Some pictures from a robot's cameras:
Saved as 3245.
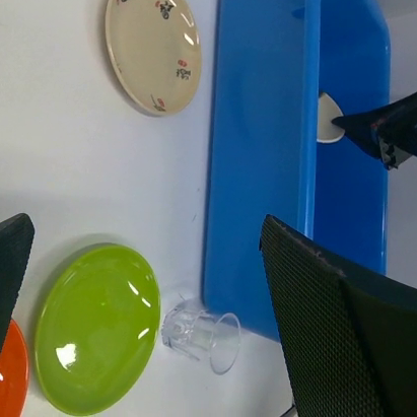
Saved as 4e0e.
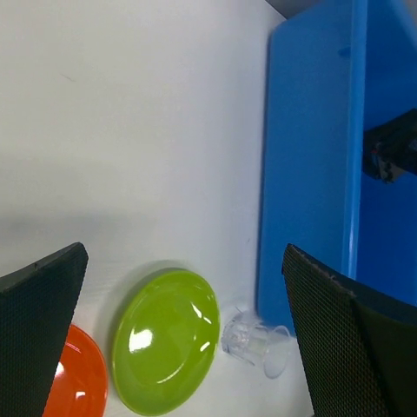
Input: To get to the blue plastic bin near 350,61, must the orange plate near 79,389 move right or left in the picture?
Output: right
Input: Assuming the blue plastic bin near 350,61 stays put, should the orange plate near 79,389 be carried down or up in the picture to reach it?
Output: up
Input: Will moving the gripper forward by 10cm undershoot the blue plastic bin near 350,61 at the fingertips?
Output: yes
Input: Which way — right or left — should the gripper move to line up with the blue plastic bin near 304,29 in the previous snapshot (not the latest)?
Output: right
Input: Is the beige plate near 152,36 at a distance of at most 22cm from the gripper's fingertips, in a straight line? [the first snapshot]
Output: no
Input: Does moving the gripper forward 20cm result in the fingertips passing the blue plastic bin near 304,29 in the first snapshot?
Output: no
